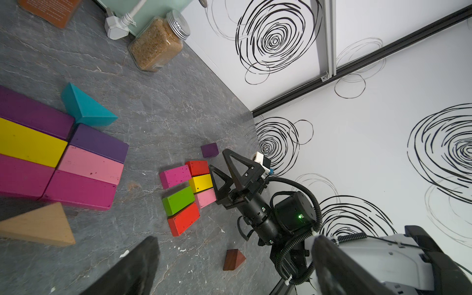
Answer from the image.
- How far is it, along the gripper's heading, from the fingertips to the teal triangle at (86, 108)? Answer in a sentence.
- In the pointing direction, the distance still to close between the jaws and the teal triangle at (86, 108) is 13.4 centimetres.
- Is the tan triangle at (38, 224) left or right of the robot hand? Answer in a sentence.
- Aligning the TCP with the tan triangle at (38, 224) requires a shift to the left.
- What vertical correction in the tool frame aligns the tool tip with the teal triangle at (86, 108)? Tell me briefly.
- You'd move 3.9 centimetres up.
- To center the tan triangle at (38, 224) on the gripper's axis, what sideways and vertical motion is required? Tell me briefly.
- Shift 16.6 centimetres left and 2.8 centimetres down.
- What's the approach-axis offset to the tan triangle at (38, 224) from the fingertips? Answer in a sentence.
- The fingertips would come level with the tan triangle at (38, 224) after a forward move of 3.6 centimetres.
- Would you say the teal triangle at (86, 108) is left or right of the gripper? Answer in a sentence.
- The lateral correction needed for the teal triangle at (86, 108) is to the left.
